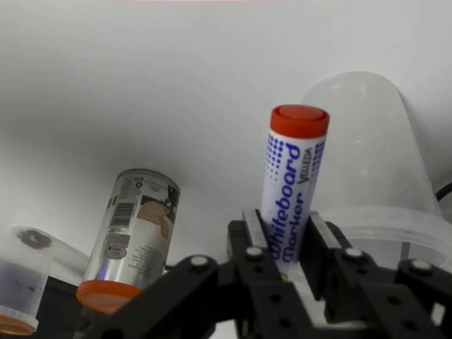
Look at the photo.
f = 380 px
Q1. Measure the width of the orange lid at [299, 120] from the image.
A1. 1.9cm.

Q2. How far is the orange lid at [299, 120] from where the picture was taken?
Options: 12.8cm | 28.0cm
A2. 12.8cm

